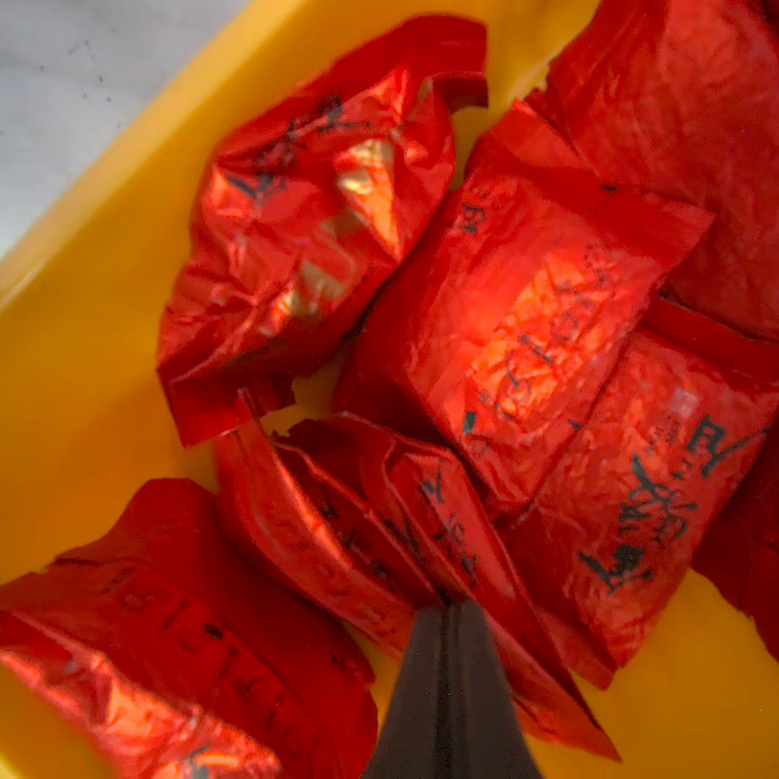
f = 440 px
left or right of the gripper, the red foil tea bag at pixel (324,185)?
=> left
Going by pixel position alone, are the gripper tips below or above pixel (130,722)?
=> above
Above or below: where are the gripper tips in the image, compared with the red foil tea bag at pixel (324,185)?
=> below
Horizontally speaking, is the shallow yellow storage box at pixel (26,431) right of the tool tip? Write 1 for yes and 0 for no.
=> 0
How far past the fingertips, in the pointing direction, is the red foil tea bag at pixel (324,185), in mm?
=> 27
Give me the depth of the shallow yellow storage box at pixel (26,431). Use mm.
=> 85
